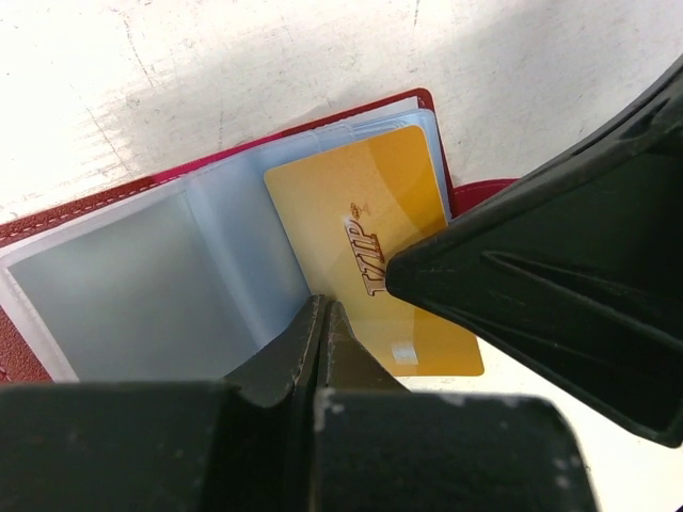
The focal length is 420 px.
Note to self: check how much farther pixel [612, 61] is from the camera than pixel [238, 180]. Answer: approximately 0.051 m
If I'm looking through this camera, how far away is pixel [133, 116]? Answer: approximately 0.123 m
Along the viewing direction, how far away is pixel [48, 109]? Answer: approximately 0.115 m
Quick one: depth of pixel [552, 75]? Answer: approximately 0.176 m
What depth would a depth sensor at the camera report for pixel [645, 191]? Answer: approximately 0.081 m
